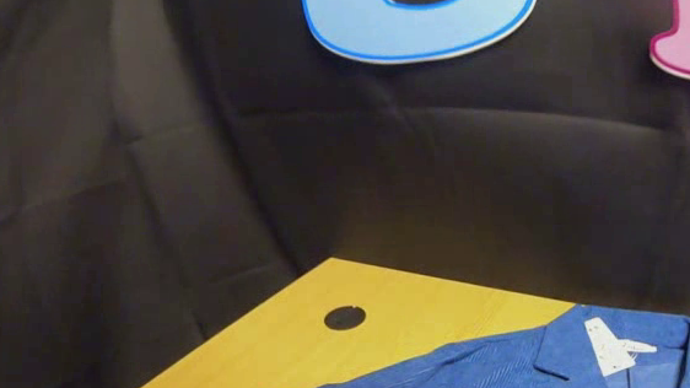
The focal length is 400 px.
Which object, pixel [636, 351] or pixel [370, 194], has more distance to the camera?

pixel [370, 194]

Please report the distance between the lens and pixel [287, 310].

approximately 531 mm

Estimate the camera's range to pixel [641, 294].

approximately 365 mm

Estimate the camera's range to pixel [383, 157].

approximately 524 mm

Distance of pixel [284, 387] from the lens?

approximately 372 mm

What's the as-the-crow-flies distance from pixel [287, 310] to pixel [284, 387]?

approximately 166 mm

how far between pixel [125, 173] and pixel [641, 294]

approximately 831 mm

